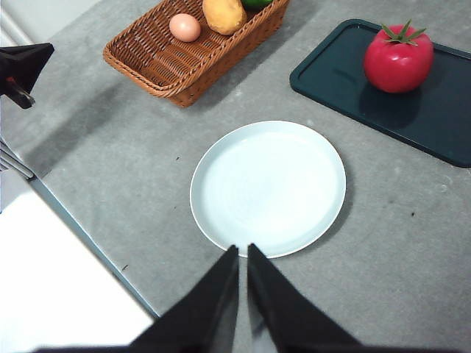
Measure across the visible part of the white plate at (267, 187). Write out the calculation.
True size ≈ 18.3 cm
Edge pixels: (190, 189), (345, 189)
Size in the image = 345 - 190 = 155 px
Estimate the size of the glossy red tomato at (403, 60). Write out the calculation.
True size ≈ 7.5 cm
Edge pixels: (372, 41), (427, 74)
Size in the image = sqrt((427 - 372)^2 + (74 - 41)^2) = 64 px
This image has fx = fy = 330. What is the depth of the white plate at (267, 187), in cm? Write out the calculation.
Distance from the camera = focal length * true size / size in the image = 330 * 18.3 / 155 = 39.0 cm
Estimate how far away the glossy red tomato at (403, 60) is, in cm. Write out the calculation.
Distance from the camera = focal length * true size / size in the image = 330 * 7.5 / 64 = 38.7 cm
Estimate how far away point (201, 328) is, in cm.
7.1
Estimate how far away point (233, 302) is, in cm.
10.2
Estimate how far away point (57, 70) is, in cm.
64.4
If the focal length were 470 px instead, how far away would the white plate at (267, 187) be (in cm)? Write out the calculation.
Distance from the camera = focal length * true size / size in the image = 470 * 18.3 / 155 = 55.5 cm
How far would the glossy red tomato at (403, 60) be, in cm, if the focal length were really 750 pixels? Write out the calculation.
Distance from the camera = focal length * true size / size in the image = 750 * 7.5 / 64 = 87.9 cm
